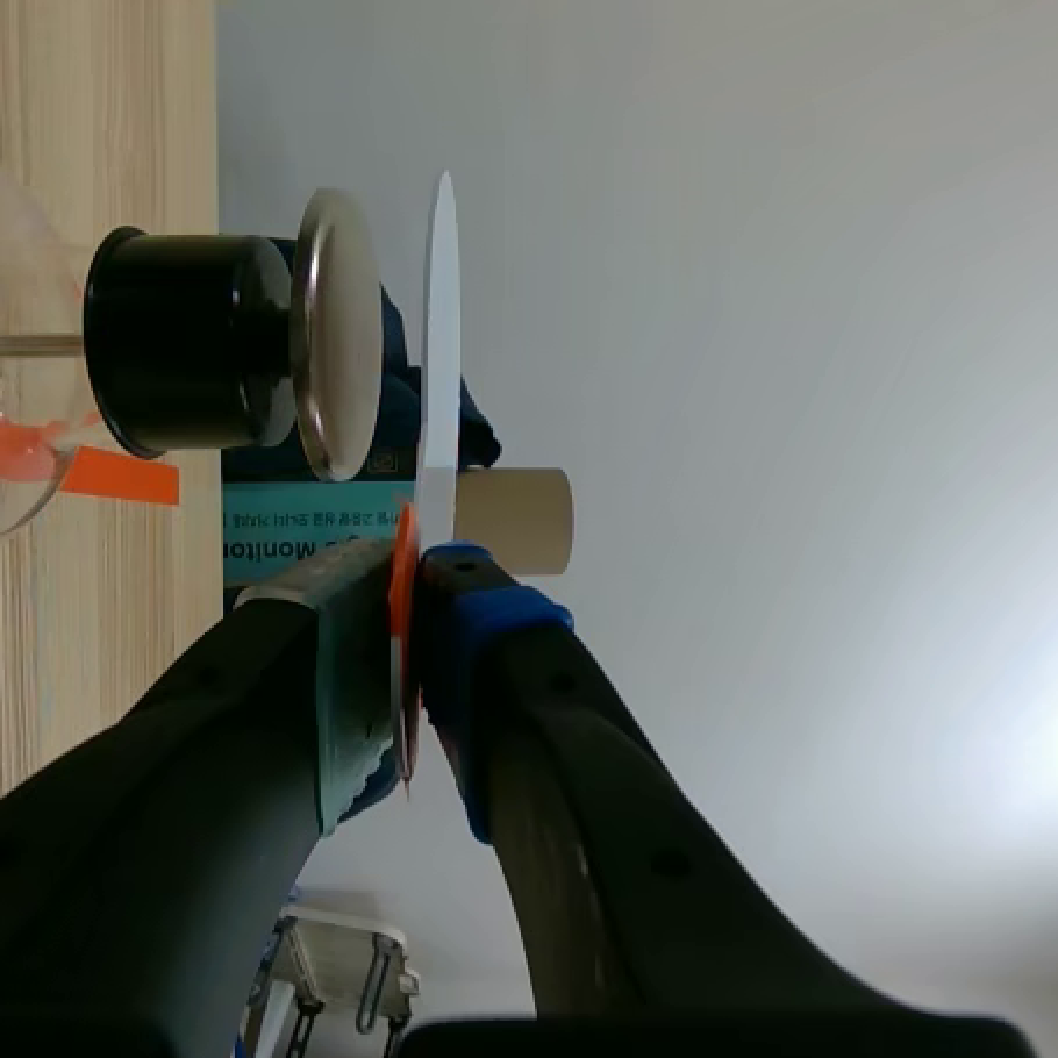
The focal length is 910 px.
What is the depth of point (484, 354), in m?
1.107
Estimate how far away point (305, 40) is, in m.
0.897
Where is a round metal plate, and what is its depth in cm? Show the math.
Pixel: (326, 336)
Opposite edges: (337, 191), (337, 480)
Apparent size = 480 - 191 = 289 px
Physical size ~ 4.7 cm
Distance = focal length * physical size / apparent size = 910 * 4.7 / 289 = 14.8 cm
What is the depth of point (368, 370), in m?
0.170
